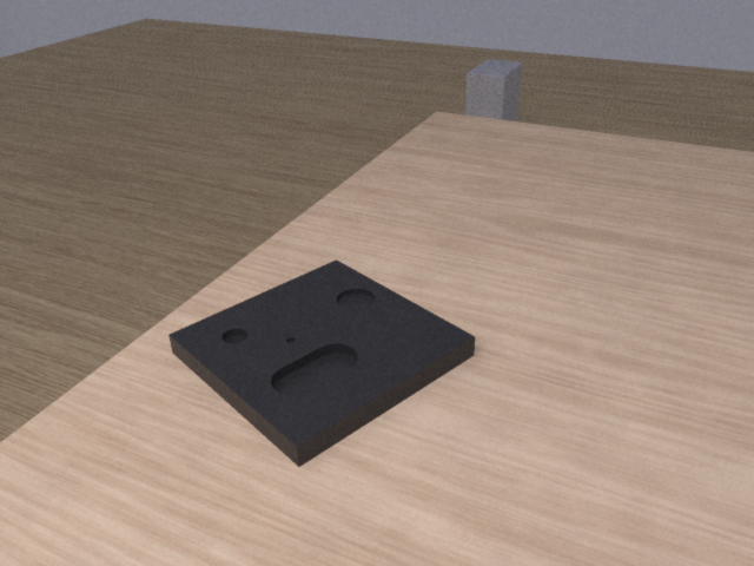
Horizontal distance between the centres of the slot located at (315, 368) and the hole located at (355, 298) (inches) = 4.6 in
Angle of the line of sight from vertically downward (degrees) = 59°
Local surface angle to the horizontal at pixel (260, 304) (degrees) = 0°
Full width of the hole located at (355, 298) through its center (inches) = 1.6 in
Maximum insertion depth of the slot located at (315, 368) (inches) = 0.4 in
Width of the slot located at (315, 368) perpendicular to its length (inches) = 1.7 in
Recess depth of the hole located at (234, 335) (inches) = 0.3 in
